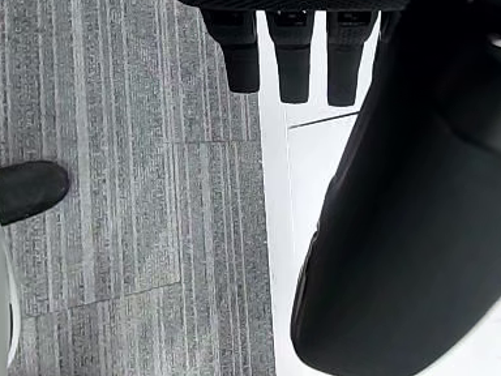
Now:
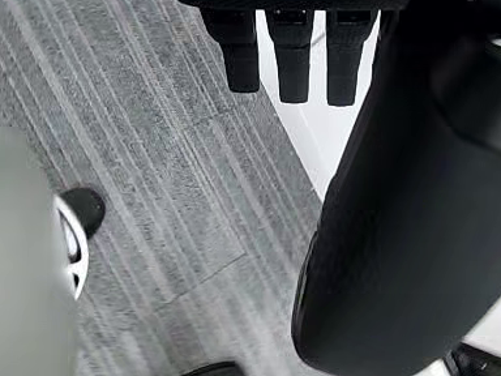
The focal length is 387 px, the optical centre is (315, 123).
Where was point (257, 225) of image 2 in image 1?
[202, 258]
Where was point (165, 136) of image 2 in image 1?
[155, 142]
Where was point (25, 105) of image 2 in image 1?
[42, 64]
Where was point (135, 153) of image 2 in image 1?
[121, 147]
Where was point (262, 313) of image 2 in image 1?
[170, 349]
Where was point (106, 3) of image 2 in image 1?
[157, 7]
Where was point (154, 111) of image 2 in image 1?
[156, 117]
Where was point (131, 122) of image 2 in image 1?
[131, 117]
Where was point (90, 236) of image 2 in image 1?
[43, 210]
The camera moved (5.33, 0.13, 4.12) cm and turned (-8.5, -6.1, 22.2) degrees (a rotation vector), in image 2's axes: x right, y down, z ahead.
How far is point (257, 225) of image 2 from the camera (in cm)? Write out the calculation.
Same point in image 1: (202, 258)
Lens distortion: small
With the camera's turn undone = (202, 258) rotated by (8.5, 6.1, -22.2) degrees = (293, 218)
Disparity in x = 293 − 257 = 36 px
Pixels from centre = 293 − 315 = -22 px
Depth = (focal length × move right − pixels from centre × move ahead) / disparity = (387 × 5.33 − (-22) × 4.12) / 36 = (2062.71 − (-90.64)) / 36 = 2153.35 / 36 = 59.8 cm
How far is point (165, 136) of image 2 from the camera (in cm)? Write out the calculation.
Same point in image 1: (155, 142)
Lens distortion: small
With the camera's turn undone = (155, 142) rotated by (8.5, 6.1, -22.2) degrees = (209, 135)
Disparity in x = 209 − 165 = 44 px
Pixels from centre = 209 − 315 = -106 px
Depth = (focal length × move right − pixels from centre × move ahead) / disparity = (387 × 5.33 − (-106) × 4.12) / 44 = (2062.71 − (-436.72)) / 44 = 2499.43 / 44 = 56.8 cm
